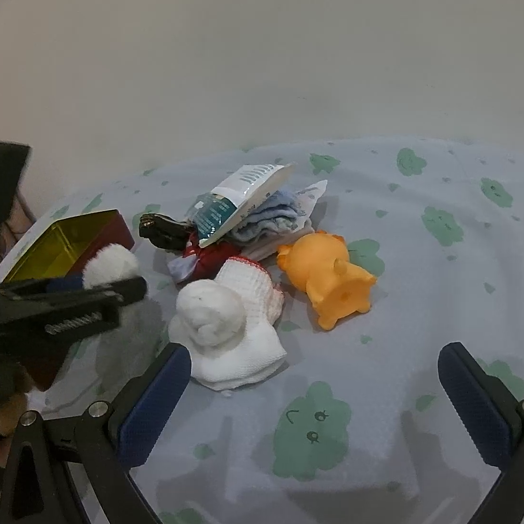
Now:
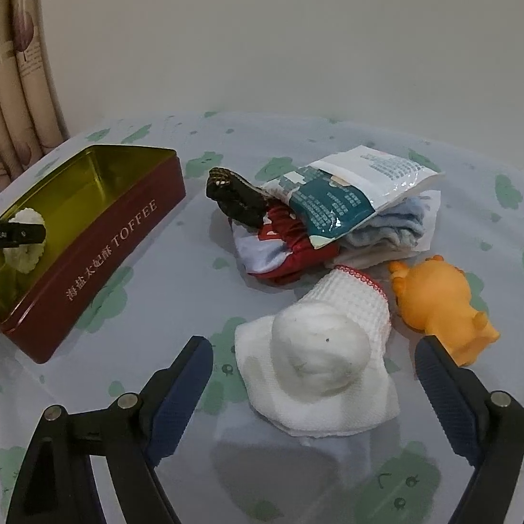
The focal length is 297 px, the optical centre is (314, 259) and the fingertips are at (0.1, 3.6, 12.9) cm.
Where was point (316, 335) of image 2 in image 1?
[194, 297]
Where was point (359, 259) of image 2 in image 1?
[257, 251]
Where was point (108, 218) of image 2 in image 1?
[73, 273]
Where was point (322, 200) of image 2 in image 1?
[206, 215]
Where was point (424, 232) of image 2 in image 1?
[299, 215]
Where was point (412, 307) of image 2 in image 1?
[295, 275]
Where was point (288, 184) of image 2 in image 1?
[194, 211]
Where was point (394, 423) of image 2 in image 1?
[298, 369]
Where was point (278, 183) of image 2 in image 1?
[191, 213]
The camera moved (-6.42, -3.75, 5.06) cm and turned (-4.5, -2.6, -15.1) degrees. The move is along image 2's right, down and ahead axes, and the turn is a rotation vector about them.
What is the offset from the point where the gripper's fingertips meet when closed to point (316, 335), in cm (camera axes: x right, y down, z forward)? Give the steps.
In image 1: (194, 297)
Lens distortion: too large to triangulate
Depth: about 11.3 cm
Right of the camera = (x - centre x) * depth / focal length = (316 - 314) * 11.3 / 297 = 0.1 cm
Down from the camera = (y - centre y) * depth / focal length = (335 - 259) * 11.3 / 297 = 2.9 cm
From the fingertips = (right, down, depth) - fingertips = (0.1, 2.9, 11.3) - (0.1, 3.6, 12.9) = (0.0, -0.7, -1.6) cm
Between the fingers? maybe
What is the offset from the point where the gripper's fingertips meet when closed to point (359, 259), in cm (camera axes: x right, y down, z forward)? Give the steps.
In image 1: (257, 251)
Lens distortion: small
Without the rotation = (257, 251) rotated by (4.5, 2.6, 15.1) degrees = (277, 215)
Disparity in x = 277 - 359 = -82 px
Pixels from centre = 277 - 314 = -37 px
Depth = (focal length * move right - pixels from centre * move ahead) / disparity = (297 * (-6.42) - (-37) * 5.06) / (-82) = (-1906.74 - (-187.22)) / (-82) = -1719.52 / (-82) = 21.0 cm
Right of the camera = (x - centre x) * depth / focal length = (359 - 314) * 21.0 / 297 = 3.2 cm
Down from the camera = (y - centre y) * depth / focal length = (259 - 259) * 21.0 / 297 = 0.0 cm
From the fingertips = (right, down, depth) - fingertips = (3.2, 0.0, 21.0) - (0.1, 3.6, 12.9) = (3.1, -3.6, 8.1) cm
Between the fingers? no
